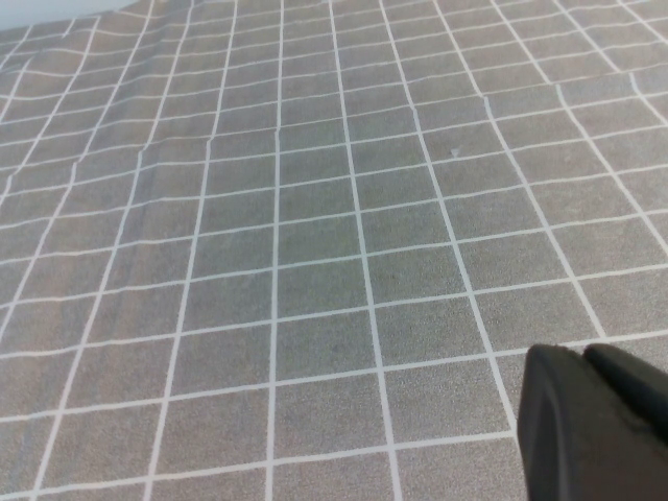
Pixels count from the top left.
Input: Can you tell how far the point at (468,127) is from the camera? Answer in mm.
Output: 424 mm
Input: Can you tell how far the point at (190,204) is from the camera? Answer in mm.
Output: 401 mm
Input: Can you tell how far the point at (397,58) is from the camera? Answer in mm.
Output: 518 mm
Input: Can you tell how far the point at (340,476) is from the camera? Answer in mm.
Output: 246 mm
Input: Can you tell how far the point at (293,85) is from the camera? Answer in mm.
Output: 510 mm
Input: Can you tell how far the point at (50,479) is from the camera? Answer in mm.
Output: 264 mm
